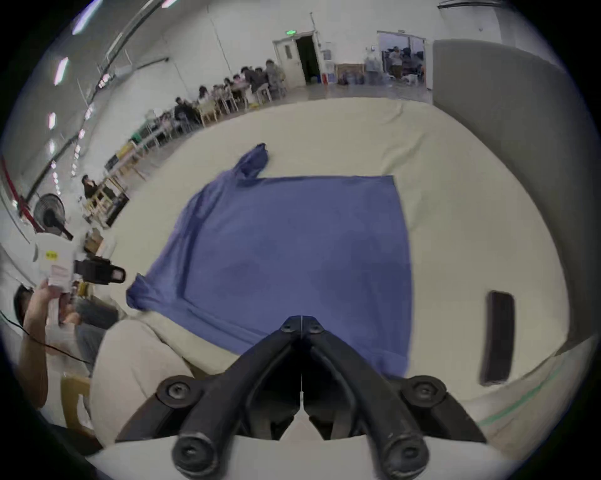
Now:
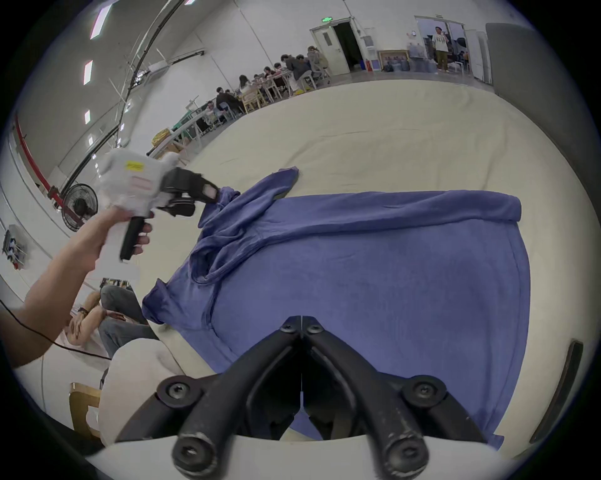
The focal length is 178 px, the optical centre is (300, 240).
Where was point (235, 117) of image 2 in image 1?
[192, 128]
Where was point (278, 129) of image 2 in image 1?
[230, 148]
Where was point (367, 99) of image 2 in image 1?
[306, 119]
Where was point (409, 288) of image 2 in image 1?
[307, 252]
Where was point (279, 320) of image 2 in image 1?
[229, 281]
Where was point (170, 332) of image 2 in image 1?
[150, 313]
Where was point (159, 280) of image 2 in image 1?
[138, 274]
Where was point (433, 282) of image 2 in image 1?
[323, 247]
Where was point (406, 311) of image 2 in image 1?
[305, 265]
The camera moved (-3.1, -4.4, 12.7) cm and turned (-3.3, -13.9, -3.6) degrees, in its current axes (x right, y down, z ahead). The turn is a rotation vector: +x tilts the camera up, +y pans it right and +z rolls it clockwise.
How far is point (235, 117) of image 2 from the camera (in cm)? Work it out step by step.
Same point in image 1: (192, 128)
Lens distortion: too large to triangulate
Estimated depth ≈ 486.9 cm
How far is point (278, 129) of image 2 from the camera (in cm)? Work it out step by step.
Same point in image 1: (230, 148)
Lens distortion: too large to triangulate
Estimated depth ≈ 59.5 cm
